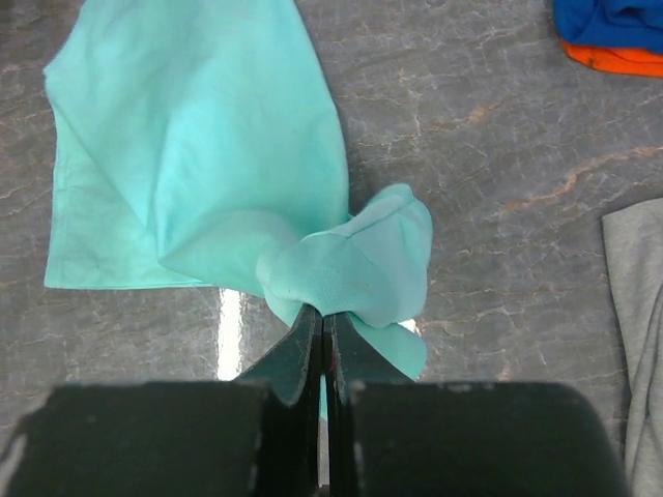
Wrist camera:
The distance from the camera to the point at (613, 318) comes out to 378 mm.
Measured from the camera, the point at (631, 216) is 376 mm away.
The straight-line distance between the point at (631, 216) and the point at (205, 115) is 421 mm.
